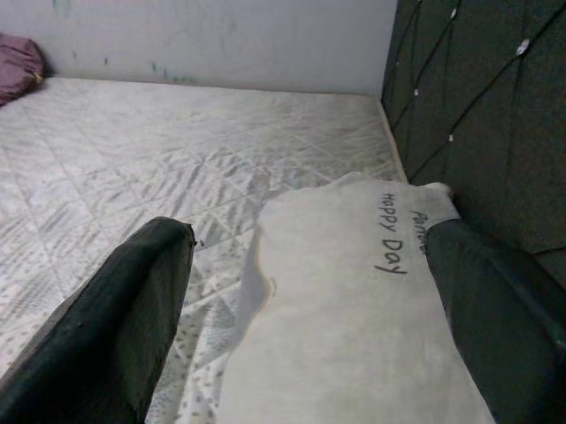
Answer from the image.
From the camera's point of view, is pixel (x=142, y=204) or pixel (x=334, y=366) farther away?
=> pixel (x=142, y=204)
Pick the nearer of pixel (x=85, y=231) and pixel (x=326, y=321).
=> pixel (x=326, y=321)
Pick the farther one: pixel (x=250, y=303) or pixel (x=311, y=203).
=> pixel (x=311, y=203)
Checking: how far is pixel (x=486, y=307) from my camera right now? Use m. Leave out the unit.
=> 0.076
What is the distance between pixel (x=250, y=303) and pixel (x=142, y=204), measured point to point? Use m. Leave out the unit.
=> 0.431
